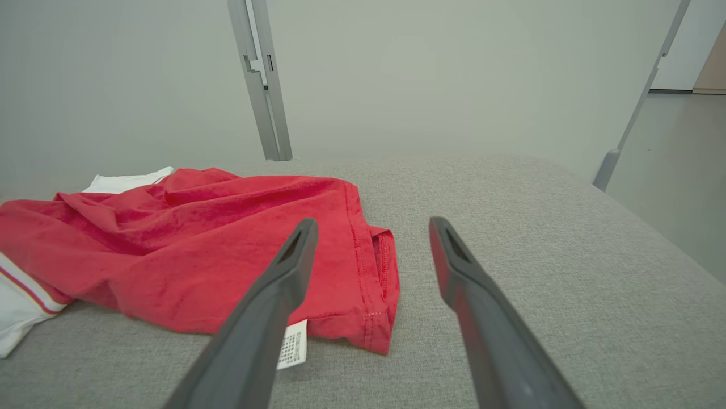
Which is closer to the camera if you compare pixel column 289, row 107 and the hem at column 374, row 307?
=> The hem at column 374, row 307
In this picture, how far from the camera is pixel column 650, row 342?
=> About 19.7cm
How far from the camera would you say pixel column 185, row 29 is?
=> About 60.8cm
How do pixel column 57, row 201 and pixel column 357, row 153 compare, which is closer to the camera?
=> Pixel column 57, row 201
pixel column 264, row 200 further from lens than pixel column 451, row 342
=> Yes
Any idea how far pixel column 357, row 153 is from the hem at column 374, row 307?
=> About 62.0cm
